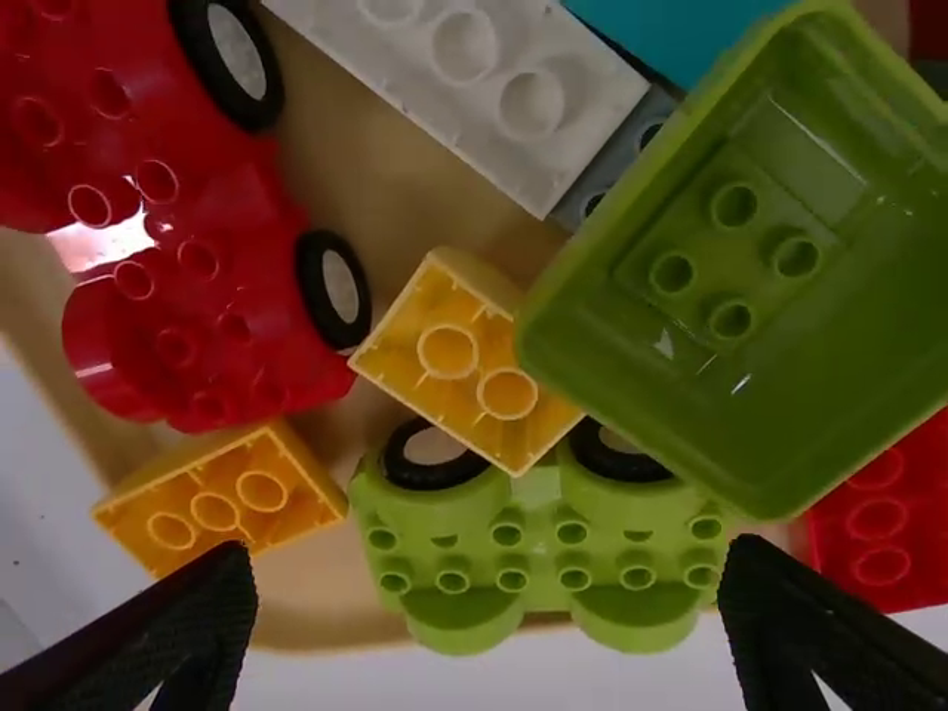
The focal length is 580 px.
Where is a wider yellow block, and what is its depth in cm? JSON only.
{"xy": [227, 501], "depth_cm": 14.7}
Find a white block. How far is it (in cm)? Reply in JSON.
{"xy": [461, 74], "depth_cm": 11.1}
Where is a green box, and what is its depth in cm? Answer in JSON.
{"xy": [711, 371], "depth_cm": 10.8}
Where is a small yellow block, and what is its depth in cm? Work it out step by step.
Position in the image: (448, 356)
Edges: (397, 299), (571, 427)
Size in pixels = sqrt((571 - 397)^2 + (427 - 299)^2) = 216 px
Actual size: about 4.6 cm
Distance = focal length * actual size / size in pixels = 580 * 4.6 / 216 = 12.4 cm
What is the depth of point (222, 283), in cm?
12.0
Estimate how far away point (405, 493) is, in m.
0.140
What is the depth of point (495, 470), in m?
0.140
